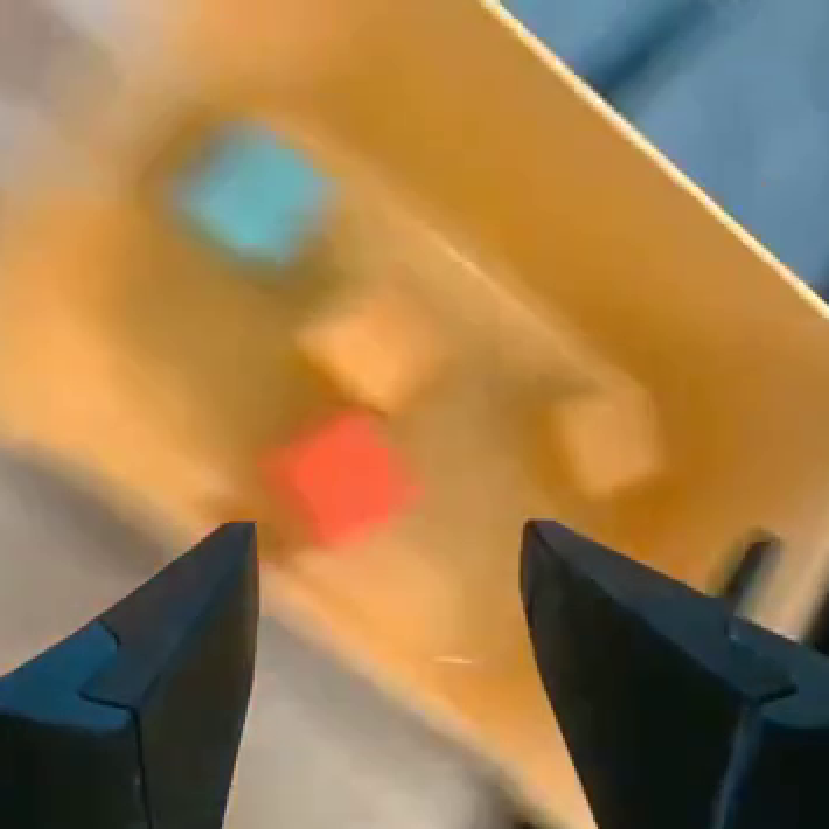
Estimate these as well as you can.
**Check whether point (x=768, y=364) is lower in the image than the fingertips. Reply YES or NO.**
NO.

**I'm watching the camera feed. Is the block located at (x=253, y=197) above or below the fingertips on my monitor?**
In the image, the block located at (x=253, y=197) is above the fingertips.

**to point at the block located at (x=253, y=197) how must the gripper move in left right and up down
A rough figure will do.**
Aiming the tool tip at the block located at (x=253, y=197) without moving forward requires 3 centimetres left and 4 centimetres up.

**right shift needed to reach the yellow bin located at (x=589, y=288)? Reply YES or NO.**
YES

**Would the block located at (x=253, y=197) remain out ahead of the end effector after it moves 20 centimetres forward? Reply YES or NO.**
NO

